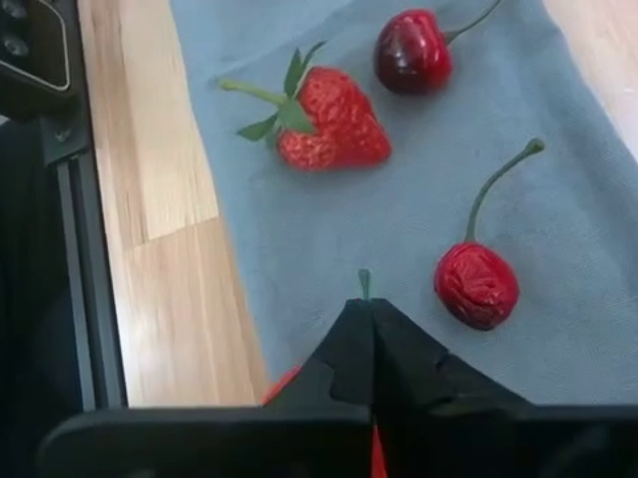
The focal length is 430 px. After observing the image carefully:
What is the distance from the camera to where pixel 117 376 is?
0.541ft

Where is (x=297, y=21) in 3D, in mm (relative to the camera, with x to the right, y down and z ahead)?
(-8, -77, 153)

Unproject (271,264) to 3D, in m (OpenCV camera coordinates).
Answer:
(-0.015, 0.008, 0.139)

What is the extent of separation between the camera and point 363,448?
0.035 metres

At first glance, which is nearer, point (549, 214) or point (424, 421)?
point (424, 421)

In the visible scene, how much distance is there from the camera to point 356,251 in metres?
0.132

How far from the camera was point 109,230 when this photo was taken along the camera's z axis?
0.583 ft

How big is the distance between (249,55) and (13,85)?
0.091 meters

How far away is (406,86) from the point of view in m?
0.127

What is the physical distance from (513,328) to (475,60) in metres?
0.080

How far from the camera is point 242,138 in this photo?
15.2 centimetres

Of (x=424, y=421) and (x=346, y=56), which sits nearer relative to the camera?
(x=424, y=421)

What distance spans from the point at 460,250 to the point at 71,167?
168 millimetres

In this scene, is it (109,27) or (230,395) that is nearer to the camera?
(230,395)

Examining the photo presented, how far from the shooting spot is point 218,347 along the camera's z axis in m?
0.152

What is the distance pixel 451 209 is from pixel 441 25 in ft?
0.194

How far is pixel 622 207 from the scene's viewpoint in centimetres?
11.0

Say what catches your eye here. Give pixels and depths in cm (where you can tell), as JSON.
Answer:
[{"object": "thin green stem", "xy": [363, 282], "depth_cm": 13.1}, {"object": "red fruit", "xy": [281, 385]}, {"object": "strawberry", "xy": [331, 118], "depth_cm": 12.2}]
